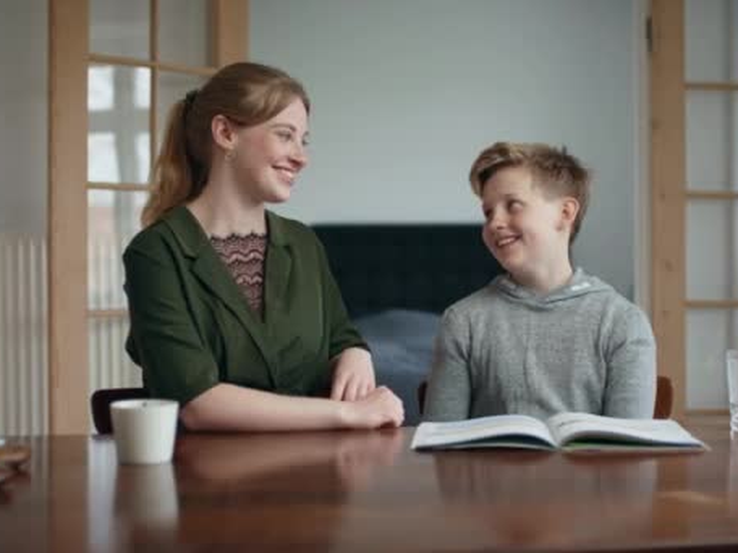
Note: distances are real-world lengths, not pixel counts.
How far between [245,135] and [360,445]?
0.64 meters

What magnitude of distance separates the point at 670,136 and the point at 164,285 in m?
2.42

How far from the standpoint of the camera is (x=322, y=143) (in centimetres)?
535

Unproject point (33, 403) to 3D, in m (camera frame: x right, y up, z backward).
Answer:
(-1.13, -0.43, -3.56)

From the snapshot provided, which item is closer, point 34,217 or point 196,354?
point 196,354

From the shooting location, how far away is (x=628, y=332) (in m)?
1.68

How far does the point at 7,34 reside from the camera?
143 inches

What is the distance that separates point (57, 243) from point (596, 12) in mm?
3399

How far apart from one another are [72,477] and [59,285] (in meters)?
2.11

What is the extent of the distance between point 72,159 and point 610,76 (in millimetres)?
3218

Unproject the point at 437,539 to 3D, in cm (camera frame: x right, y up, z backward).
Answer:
(6, -21, -85)

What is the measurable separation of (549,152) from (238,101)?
0.55m

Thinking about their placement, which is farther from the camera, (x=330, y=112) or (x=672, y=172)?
(x=330, y=112)

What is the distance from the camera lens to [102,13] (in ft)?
10.9

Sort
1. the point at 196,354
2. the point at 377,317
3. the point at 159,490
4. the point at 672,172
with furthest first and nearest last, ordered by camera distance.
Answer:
the point at 377,317
the point at 672,172
the point at 196,354
the point at 159,490

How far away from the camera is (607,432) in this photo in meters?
1.26

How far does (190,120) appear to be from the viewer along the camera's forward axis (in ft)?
5.96

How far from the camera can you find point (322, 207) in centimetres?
533

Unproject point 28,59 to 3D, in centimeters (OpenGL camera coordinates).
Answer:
(-118, 75, -366)

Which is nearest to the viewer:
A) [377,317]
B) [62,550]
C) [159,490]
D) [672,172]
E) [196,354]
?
[62,550]

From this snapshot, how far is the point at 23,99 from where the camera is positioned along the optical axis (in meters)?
3.65

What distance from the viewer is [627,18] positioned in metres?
5.46
